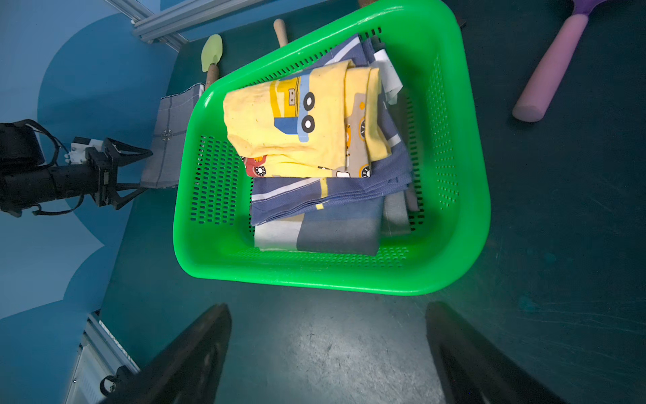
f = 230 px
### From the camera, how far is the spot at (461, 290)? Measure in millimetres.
238 mm

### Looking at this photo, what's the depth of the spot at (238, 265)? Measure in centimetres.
27.1 cm

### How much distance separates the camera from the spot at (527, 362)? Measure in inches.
8.1 in

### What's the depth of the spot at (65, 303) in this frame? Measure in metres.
0.551 m

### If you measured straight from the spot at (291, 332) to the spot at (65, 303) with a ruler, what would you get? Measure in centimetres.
63.1 cm

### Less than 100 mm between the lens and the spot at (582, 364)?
no

